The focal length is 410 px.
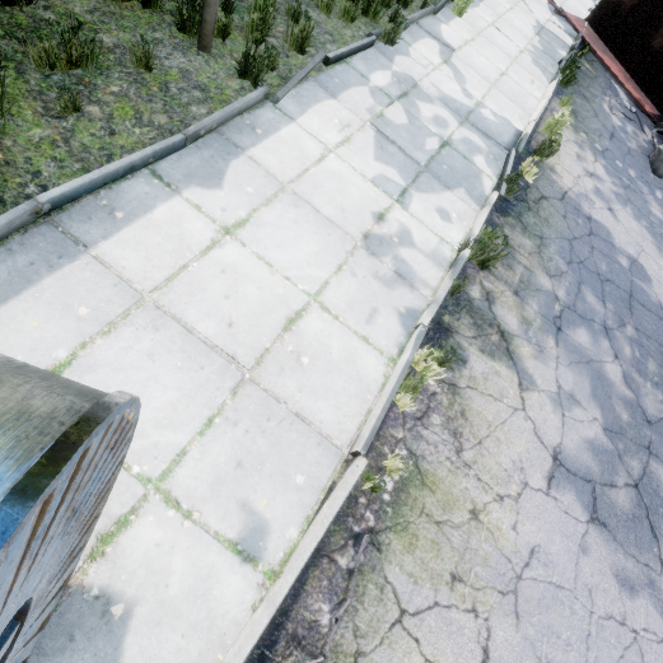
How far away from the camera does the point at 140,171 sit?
3.70 metres

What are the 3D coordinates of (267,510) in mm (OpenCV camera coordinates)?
(-438, 1228, 2868)

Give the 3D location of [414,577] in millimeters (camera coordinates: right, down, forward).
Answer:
(608, 1789, 3064)

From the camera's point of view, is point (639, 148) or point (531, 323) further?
point (639, 148)

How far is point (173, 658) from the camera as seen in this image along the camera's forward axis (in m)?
2.35

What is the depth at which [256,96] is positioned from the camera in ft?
15.2

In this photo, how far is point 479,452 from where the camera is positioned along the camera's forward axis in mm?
3791

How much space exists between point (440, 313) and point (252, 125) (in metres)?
3.02

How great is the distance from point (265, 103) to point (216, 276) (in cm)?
267

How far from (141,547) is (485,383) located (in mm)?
3300

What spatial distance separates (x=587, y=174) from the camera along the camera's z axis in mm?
7692

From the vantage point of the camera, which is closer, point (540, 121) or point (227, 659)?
point (227, 659)

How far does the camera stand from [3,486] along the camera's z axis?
90cm

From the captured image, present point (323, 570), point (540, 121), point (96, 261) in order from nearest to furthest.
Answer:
point (323, 570) → point (96, 261) → point (540, 121)

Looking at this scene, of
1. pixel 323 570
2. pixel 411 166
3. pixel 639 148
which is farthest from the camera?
pixel 639 148

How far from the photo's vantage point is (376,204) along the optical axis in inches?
189

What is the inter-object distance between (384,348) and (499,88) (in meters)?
7.07

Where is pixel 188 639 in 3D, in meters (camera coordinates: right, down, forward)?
(-0.81, 1.75, 2.41)

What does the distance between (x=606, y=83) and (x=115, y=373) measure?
1445 centimetres

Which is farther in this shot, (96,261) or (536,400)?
(536,400)

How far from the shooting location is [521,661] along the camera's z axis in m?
3.10

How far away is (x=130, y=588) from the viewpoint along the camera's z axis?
240 centimetres

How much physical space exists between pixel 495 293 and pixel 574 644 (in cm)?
336
